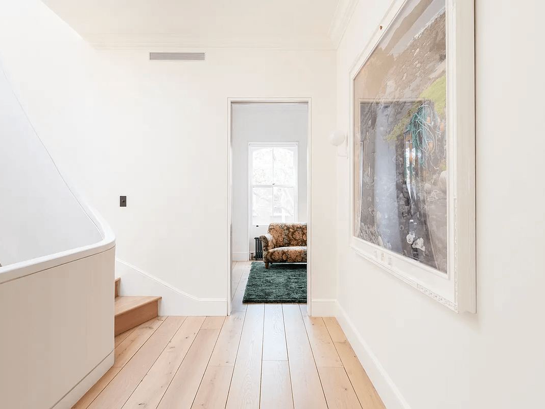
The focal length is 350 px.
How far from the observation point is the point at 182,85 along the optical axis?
3.33 meters

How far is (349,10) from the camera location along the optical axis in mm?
2675

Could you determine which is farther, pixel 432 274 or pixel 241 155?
pixel 241 155

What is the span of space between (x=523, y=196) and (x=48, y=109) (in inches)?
151

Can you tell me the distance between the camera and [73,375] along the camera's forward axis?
1.82m

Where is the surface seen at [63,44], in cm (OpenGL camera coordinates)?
(-203, 155, -335)

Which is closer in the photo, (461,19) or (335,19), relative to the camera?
(461,19)

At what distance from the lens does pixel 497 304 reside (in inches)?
38.1

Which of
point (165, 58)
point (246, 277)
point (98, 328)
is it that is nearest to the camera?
point (98, 328)

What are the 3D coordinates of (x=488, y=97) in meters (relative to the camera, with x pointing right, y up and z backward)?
(0.63, 0.31, -1.02)

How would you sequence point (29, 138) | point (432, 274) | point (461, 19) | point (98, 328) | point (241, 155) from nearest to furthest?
1. point (461, 19)
2. point (432, 274)
3. point (98, 328)
4. point (29, 138)
5. point (241, 155)

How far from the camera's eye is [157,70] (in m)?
3.33

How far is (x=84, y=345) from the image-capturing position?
1931mm

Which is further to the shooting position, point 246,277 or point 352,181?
point 246,277

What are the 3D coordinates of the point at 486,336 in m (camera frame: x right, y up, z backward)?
(0.62, -0.38, -1.02)

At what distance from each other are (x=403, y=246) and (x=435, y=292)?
1.14ft

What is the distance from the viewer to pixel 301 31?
10.5ft

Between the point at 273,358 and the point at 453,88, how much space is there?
2.04m

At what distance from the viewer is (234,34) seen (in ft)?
10.7

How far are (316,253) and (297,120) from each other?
3.81m

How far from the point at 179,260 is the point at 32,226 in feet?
4.09

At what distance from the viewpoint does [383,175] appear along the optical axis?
6.17 ft

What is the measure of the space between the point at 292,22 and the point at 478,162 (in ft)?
8.23
